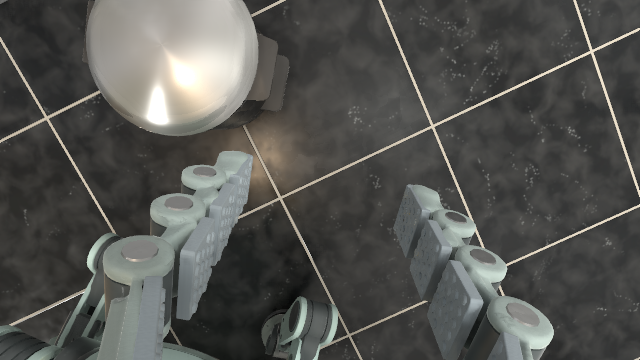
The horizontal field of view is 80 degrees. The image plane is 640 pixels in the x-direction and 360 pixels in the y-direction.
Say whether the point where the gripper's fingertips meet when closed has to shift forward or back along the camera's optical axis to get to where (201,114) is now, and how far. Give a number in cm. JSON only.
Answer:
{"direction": "forward", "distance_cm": 29.3}

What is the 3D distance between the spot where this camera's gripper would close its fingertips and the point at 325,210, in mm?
586

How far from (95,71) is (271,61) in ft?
0.655

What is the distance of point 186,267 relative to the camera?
0.094m

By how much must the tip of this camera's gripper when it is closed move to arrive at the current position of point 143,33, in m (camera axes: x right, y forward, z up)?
(-0.193, 0.263, 0.170)

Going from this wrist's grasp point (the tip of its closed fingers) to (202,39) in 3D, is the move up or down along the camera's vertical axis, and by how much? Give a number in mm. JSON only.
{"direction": "up", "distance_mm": 165}

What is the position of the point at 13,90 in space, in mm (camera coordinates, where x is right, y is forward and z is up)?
(-549, 685, 160)

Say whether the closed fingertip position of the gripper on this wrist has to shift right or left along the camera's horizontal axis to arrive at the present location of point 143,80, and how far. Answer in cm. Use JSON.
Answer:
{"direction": "left", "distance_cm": 19.7}

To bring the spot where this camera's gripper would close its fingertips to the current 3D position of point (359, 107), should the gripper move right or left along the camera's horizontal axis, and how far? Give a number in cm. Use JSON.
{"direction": "right", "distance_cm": 7.0}

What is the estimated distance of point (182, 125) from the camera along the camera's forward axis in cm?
44.7

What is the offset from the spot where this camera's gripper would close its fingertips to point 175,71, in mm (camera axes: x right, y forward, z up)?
(-161, 270, 131)

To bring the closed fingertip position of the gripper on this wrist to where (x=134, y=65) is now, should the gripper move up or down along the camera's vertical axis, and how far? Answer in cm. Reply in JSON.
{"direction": "up", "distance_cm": 13.8}

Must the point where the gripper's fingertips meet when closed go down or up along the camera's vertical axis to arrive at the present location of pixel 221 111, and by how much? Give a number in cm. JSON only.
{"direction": "up", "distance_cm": 9.2}

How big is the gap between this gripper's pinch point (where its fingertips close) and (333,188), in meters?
0.578

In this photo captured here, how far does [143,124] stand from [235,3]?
17.6 cm

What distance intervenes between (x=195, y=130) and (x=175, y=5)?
0.448 feet

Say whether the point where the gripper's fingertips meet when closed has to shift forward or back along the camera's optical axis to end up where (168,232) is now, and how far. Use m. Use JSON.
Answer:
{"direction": "back", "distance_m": 0.050}

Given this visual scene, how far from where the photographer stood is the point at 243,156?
15.1 cm

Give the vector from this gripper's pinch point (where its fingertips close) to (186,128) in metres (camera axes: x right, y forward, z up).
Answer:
(-0.160, 0.302, 0.073)

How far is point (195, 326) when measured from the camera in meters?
0.766
